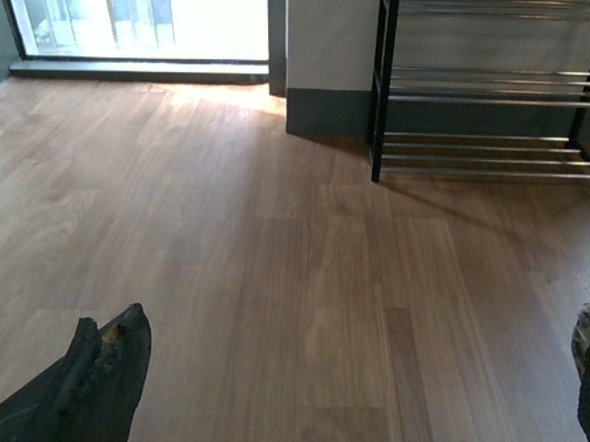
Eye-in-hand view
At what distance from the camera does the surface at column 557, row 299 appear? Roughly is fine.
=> Around 80 cm
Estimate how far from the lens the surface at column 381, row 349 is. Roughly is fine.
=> Around 73 cm
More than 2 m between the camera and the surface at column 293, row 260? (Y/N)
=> N
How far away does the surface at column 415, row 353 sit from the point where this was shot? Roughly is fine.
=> Around 72 cm
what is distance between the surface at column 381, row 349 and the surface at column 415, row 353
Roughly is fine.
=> Around 5 cm
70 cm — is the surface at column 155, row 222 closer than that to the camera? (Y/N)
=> N
